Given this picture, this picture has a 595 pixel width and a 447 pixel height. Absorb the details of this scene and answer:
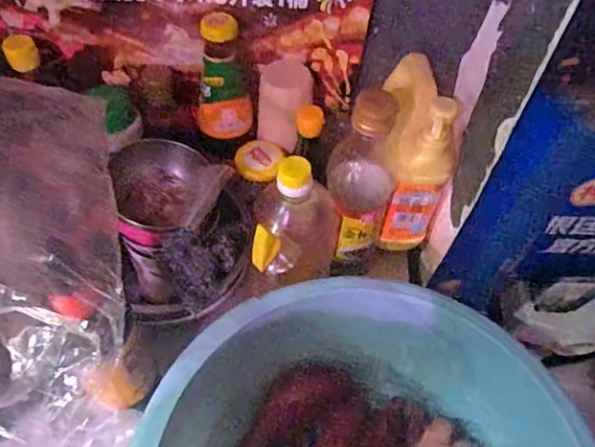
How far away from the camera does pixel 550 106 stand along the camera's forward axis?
17.18 inches

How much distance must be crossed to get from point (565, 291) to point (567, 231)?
79 mm

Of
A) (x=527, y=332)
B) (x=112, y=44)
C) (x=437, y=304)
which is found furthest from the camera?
(x=527, y=332)

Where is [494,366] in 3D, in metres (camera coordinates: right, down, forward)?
(0.187, 0.136, 0.515)

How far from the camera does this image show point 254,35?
1.971 feet

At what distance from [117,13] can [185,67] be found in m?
0.093

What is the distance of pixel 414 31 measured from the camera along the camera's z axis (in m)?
0.599

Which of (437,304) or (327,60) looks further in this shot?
(327,60)

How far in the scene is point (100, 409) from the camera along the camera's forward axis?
522 millimetres

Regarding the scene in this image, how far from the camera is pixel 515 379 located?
50.0 centimetres

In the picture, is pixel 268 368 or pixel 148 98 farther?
pixel 148 98

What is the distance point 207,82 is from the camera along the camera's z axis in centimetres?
59.3

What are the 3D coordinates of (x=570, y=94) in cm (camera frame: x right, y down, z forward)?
(21.4, -10.1, 42.5)

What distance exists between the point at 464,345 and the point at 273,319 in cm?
19.0

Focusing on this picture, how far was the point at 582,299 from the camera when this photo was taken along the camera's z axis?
0.623 metres

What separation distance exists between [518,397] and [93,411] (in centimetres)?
40.2

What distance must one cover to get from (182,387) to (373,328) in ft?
0.658

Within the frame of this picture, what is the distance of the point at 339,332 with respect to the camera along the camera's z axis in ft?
1.793

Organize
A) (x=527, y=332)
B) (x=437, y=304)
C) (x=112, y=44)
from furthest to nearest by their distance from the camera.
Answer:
(x=527, y=332)
(x=112, y=44)
(x=437, y=304)

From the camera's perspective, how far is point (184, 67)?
0.629m

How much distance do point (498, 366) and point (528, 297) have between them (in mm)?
179

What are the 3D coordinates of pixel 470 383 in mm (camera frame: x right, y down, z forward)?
(174, 160, 544)

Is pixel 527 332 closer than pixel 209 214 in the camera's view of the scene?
No
